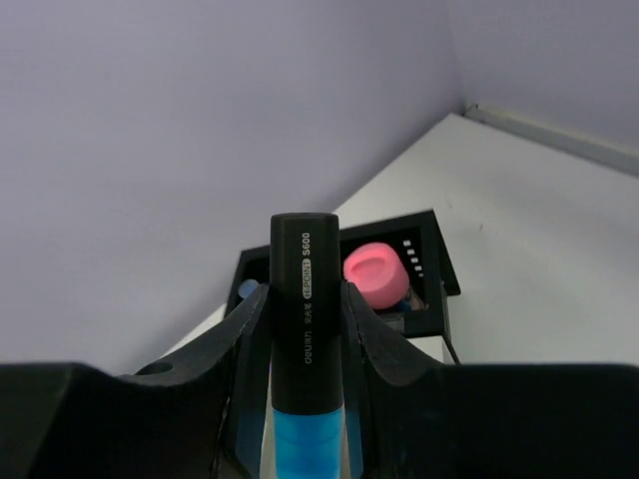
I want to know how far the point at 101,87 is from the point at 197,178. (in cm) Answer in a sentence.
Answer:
Between the point at 101,87 and the point at 197,178, the distance is 13 centimetres.
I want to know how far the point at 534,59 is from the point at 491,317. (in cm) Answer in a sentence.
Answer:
Between the point at 534,59 and the point at 491,317, the distance is 31 centimetres.
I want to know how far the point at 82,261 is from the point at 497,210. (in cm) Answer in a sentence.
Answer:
Between the point at 82,261 and the point at 497,210, the distance is 47 centimetres.
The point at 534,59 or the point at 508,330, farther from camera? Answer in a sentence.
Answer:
As for the point at 534,59 and the point at 508,330, the farther away is the point at 534,59.
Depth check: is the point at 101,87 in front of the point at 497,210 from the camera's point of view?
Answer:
Yes.
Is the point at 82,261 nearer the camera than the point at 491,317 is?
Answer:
No.
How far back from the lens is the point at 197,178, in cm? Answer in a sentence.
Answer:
The depth at the point at 197,178 is 46 centimetres.
